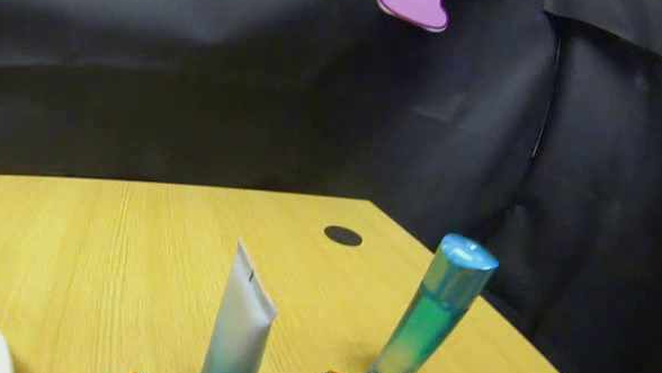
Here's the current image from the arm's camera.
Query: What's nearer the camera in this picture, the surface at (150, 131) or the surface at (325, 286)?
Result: the surface at (325, 286)
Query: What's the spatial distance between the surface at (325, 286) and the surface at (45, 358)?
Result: 27.3 centimeters
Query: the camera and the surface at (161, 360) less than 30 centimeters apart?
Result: yes
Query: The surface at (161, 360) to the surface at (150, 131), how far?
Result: 36.1 centimeters
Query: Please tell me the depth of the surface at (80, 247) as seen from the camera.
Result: 28.3 centimeters
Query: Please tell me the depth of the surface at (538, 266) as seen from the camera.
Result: 69.9 centimeters
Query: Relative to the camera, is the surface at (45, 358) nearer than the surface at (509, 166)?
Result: yes
